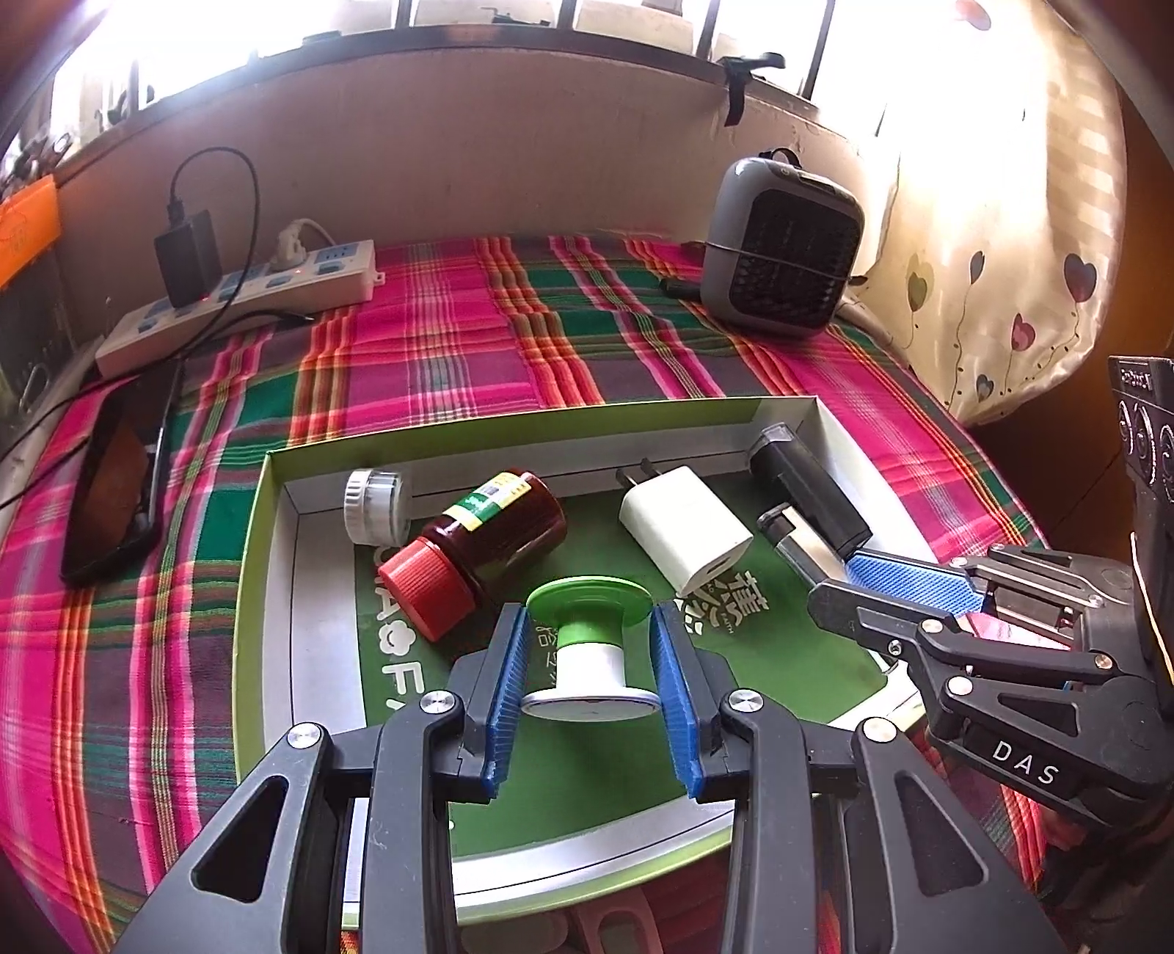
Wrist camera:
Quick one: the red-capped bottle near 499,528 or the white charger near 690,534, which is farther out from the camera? The white charger
